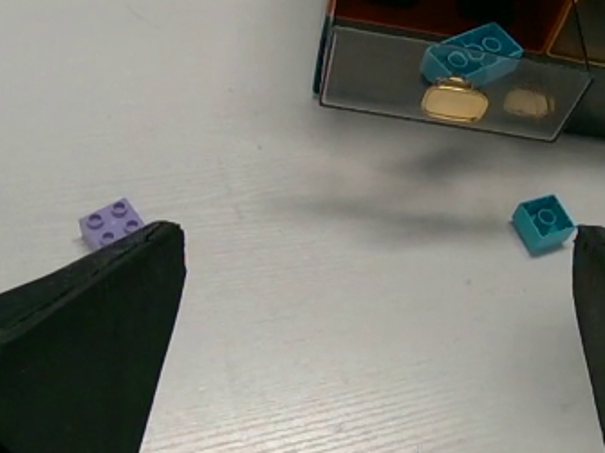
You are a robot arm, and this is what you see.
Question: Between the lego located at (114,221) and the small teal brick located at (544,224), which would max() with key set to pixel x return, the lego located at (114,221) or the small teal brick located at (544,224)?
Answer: the small teal brick

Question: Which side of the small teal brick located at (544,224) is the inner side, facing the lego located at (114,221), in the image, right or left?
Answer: left

